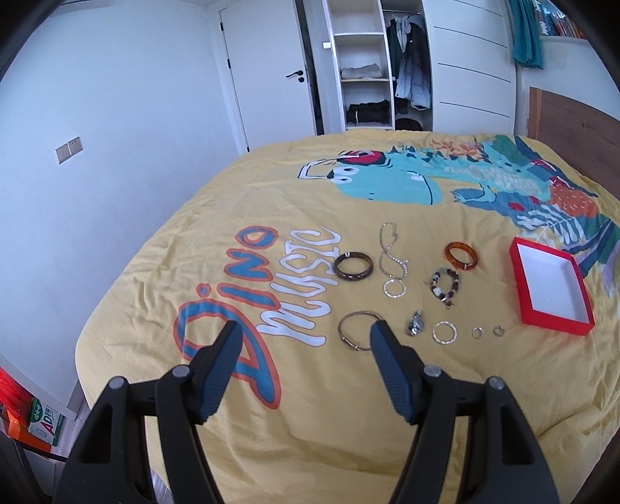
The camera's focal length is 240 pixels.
The distance from the camera to the surface at column 496, row 192 is 57.2 cm.
The direct distance between the watch at column 416, row 322 and the surface at column 316, row 189 works out to 50.6 cm.
The camera sees the white door at column 267, row 77 at a depth of 164.7 cm.
The yellow bedspread at column 271, row 426 is at a depth of 24.1 cm.
Looking through the camera, the surface at column 299, row 171 is about 84.1 cm away.
Looking through the camera, the surface at column 121, row 204 is about 112.6 cm away.
The z-distance from the camera to the surface at column 192, row 232 is 63.2 cm.
The distance from the camera to the watch at column 416, row 322 is 32.9 cm.
